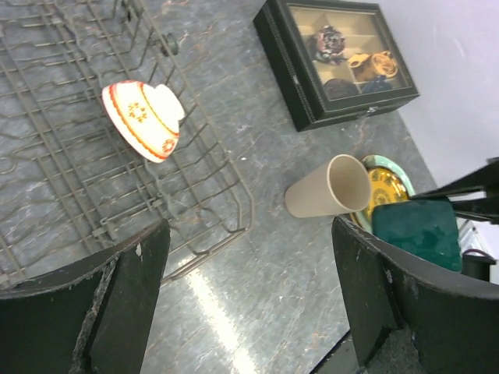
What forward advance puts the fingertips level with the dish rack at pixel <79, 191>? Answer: 16.1 cm.
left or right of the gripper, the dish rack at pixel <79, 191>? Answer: Left.
